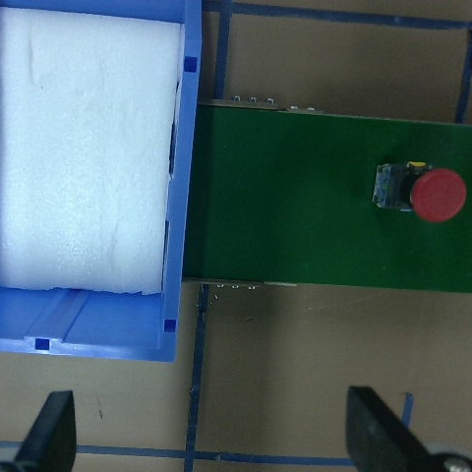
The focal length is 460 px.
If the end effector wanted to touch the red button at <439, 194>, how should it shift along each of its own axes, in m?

right: 0.179 metres; up: 0.069 metres; forward: 0.179 metres

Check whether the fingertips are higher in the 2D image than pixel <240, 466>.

yes

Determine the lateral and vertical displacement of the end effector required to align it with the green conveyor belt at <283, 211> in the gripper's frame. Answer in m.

right: 0.083 metres; up: 0.053 metres

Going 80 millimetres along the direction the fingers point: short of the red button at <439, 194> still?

yes

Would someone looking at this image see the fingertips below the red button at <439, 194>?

yes

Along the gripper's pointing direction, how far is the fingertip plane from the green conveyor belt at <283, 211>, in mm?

~245 millimetres

